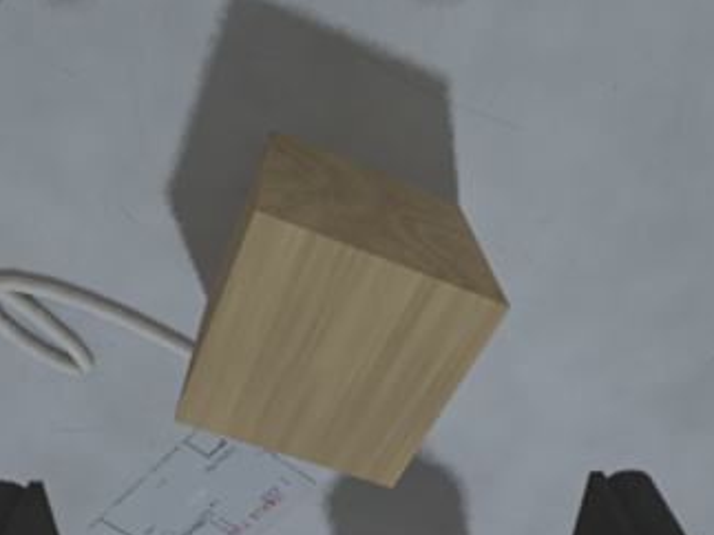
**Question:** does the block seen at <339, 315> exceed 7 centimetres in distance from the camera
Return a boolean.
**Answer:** True

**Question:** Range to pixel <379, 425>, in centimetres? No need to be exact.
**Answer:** About 17 centimetres.

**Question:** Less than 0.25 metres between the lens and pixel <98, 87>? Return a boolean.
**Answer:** True

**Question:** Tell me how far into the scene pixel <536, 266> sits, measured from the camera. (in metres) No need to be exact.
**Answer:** About 0.22 metres.

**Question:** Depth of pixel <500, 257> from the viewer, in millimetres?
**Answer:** About 215 millimetres.

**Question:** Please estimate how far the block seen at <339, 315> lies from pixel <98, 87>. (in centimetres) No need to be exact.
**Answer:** About 10 centimetres.

